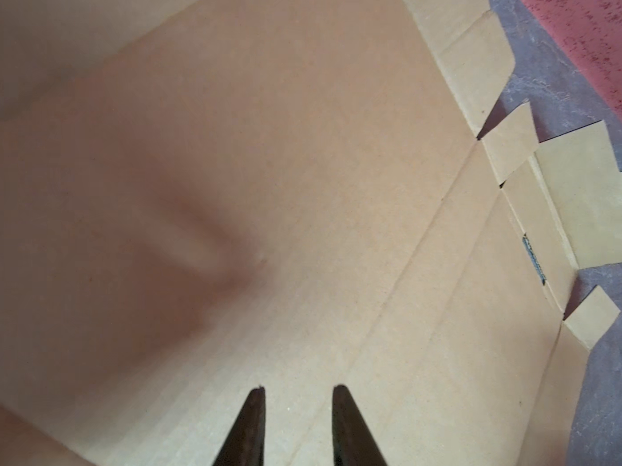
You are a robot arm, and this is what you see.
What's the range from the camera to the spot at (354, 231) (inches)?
7
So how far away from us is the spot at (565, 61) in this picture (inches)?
14
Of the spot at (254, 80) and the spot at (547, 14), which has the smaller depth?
spot at (254, 80)
